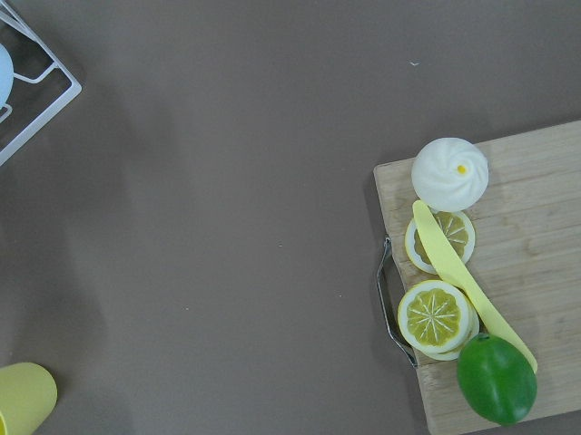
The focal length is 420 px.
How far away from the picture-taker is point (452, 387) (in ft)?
1.179

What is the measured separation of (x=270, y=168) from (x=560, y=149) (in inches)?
9.82

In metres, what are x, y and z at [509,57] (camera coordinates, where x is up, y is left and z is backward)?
(0.144, -0.194, -0.373)

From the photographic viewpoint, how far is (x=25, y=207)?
38.9 cm

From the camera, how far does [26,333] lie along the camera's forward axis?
38.8 cm

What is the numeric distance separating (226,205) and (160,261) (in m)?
0.079

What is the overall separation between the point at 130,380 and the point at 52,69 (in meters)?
0.292

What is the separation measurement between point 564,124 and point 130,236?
0.393 metres

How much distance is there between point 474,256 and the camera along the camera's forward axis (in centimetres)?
36.0

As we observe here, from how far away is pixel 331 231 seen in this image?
379mm

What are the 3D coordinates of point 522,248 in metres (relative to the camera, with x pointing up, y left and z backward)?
(-0.024, -0.197, -0.358)

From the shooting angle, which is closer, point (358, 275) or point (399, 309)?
point (399, 309)

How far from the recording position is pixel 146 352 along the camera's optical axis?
384 mm

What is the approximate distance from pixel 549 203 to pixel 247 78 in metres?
0.284

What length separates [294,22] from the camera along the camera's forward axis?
0.380m

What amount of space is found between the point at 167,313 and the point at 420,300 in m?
0.222

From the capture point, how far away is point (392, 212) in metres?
0.363

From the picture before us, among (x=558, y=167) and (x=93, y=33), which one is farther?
(x=93, y=33)

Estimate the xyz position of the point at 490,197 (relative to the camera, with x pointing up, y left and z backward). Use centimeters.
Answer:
(2.0, -17.0, -36.0)

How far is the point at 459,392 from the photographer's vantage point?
0.359 metres
